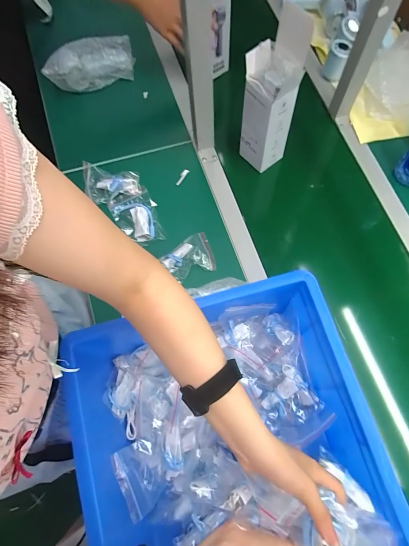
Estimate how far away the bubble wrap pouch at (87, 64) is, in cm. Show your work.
Edges: (41, 73), (132, 51)
Actual size ≈ 21.2 cm
Apparent size = √((132 − 41)² + (73 − 51)²) = 94 px
Focal length ≈ 280 px
Depth = focal length × actual size / apparent size = 280 × 21.2 / 94 = 63.1 cm
